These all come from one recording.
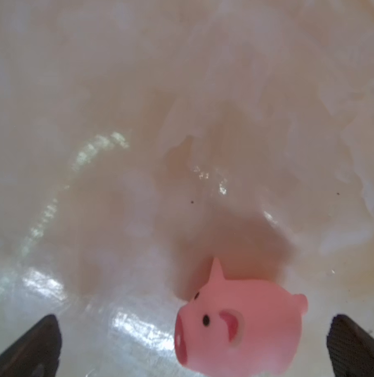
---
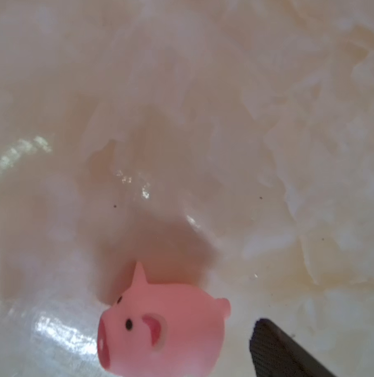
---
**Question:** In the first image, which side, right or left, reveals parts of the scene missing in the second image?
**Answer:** Left.

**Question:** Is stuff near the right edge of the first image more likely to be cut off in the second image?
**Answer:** No.

